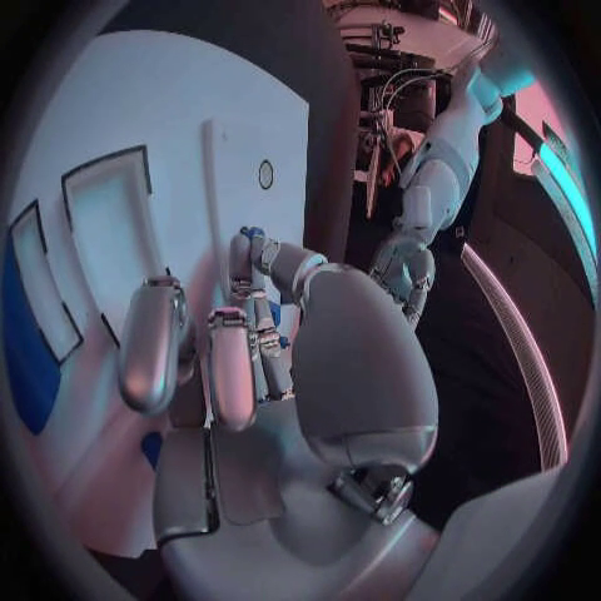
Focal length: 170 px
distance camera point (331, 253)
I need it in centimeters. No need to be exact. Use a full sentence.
Point (331, 253) is at a depth of 44 centimeters.

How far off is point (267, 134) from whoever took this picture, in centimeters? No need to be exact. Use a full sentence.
The z-distance from the camera to point (267, 134) is 13 centimeters.

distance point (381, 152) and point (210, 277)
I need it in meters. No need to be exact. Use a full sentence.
In the real scene, point (381, 152) and point (210, 277) are separated by 1.58 meters, point to point.

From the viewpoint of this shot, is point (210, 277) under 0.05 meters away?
No

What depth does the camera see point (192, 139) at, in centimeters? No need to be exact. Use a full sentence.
From the viewpoint of this photo, point (192, 139) is 7 centimeters away.

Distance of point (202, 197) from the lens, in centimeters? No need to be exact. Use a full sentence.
Point (202, 197) appears at a camera distance of 9 centimeters.

